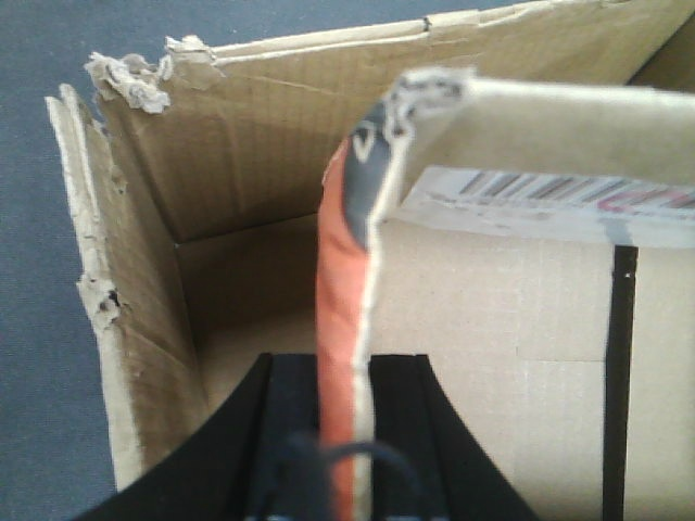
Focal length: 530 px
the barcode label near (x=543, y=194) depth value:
12.6cm
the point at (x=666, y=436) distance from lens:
28.1cm
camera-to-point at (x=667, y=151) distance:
9.6cm
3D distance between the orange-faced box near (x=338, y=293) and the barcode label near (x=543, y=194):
6.4cm
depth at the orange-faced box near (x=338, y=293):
8.8cm
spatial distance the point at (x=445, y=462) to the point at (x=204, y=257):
29.4cm
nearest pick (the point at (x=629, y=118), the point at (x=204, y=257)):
the point at (x=629, y=118)
